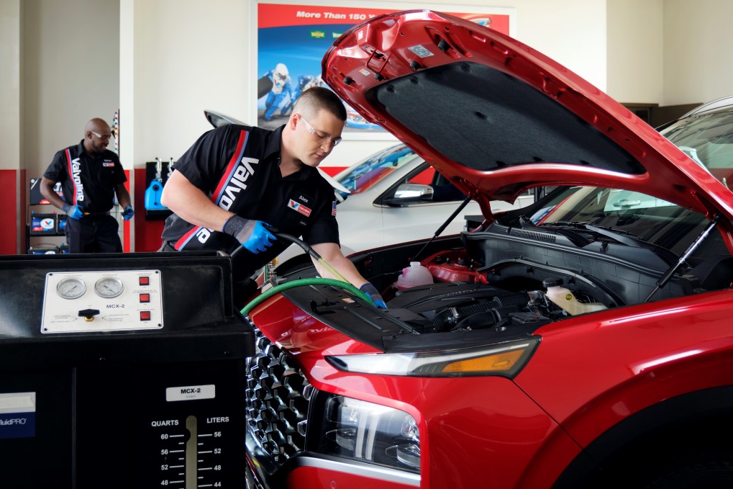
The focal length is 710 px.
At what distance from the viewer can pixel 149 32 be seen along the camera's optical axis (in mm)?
7139

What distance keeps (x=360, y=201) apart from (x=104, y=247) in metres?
2.55

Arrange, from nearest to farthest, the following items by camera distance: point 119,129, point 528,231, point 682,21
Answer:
point 528,231, point 119,129, point 682,21

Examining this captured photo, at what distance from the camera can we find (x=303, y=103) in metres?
2.63

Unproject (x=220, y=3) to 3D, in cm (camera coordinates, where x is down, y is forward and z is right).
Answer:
(-245, 728, -148)

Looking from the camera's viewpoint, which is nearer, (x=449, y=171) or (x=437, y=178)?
(x=449, y=171)

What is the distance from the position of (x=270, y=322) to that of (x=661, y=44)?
11931 mm

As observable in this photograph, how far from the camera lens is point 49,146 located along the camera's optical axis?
821cm

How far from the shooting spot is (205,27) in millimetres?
7258

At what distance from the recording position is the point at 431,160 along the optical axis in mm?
2473

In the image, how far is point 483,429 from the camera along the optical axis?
1347 millimetres

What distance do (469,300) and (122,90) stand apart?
567cm

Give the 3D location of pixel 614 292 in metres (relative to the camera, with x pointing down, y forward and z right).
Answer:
(0.13, 1.97, 0.68)

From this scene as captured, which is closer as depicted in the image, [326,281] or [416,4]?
[326,281]

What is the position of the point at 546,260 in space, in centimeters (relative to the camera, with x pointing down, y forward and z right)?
(5, 231, 58)

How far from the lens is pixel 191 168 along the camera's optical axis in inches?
108

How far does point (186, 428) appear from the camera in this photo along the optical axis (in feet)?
4.22

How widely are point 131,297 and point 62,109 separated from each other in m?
7.73

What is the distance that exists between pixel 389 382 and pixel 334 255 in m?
1.38

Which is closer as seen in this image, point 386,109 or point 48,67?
point 386,109

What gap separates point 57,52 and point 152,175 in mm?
2244

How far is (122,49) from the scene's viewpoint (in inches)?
270

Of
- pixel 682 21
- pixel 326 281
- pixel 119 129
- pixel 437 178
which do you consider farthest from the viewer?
pixel 682 21
